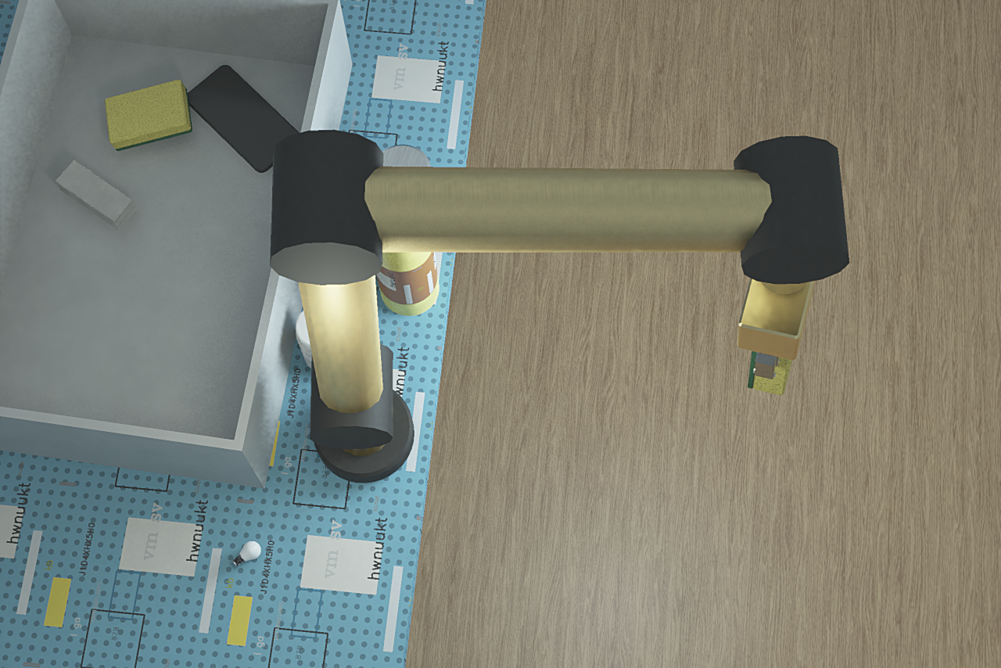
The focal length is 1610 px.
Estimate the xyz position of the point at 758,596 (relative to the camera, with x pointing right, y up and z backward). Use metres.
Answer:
(0.455, -0.463, -2.835)

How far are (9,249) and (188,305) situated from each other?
0.813 ft

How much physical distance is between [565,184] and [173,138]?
0.93 meters

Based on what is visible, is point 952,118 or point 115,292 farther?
point 952,118

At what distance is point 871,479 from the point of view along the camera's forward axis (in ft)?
9.53

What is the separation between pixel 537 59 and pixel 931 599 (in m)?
1.28

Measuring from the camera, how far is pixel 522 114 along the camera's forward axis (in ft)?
10.39

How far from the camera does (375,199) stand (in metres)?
1.34

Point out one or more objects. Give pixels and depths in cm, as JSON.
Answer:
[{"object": "sponge", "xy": [148, 115], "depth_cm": 212.0}]

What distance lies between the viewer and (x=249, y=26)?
2107 mm

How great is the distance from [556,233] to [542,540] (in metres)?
1.57

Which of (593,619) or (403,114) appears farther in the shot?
(593,619)

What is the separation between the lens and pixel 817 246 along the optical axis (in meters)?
1.38

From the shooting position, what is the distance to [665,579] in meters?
2.85

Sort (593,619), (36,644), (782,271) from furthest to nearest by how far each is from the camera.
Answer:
(593,619) > (36,644) > (782,271)

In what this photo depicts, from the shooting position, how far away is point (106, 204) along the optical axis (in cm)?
208.2

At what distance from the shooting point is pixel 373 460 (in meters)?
1.96

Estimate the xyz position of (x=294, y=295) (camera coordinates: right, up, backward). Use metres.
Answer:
(-0.257, 0.048, -2.004)
